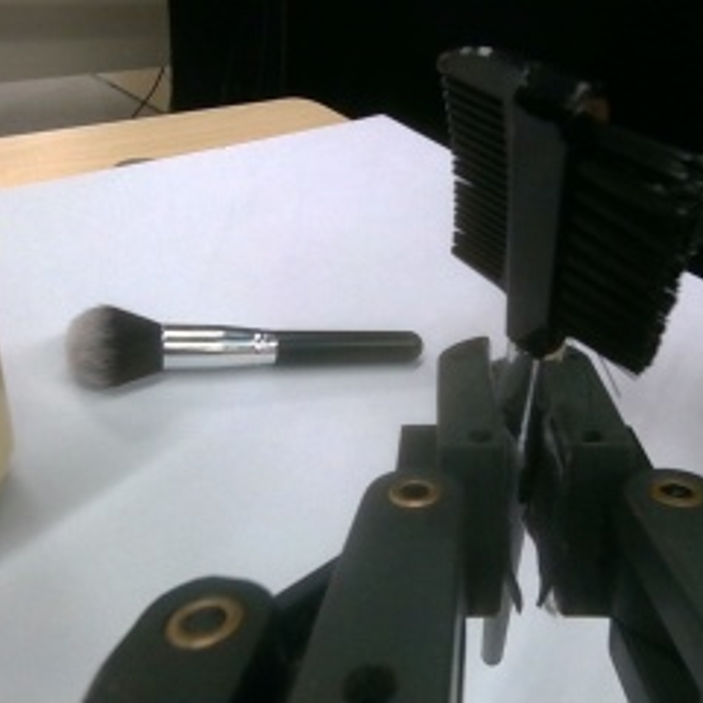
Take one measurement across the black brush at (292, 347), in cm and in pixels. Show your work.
Real span ≈ 16.1 cm
Endpoints: (68, 347), (420, 347)
Span in pixels = 420 − 68 = 352 px
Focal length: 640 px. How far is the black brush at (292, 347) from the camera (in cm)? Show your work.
Distance = focal length × real span / span in pixels = 640 × 16.1 / 352 = 29.3 cm
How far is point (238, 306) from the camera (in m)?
0.342
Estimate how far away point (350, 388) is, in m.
0.318
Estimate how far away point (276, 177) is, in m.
0.468
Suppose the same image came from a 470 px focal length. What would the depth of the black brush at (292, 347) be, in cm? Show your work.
Distance = focal length × real span / span in pixels = 470 × 16.1 / 352 = 21.5 cm
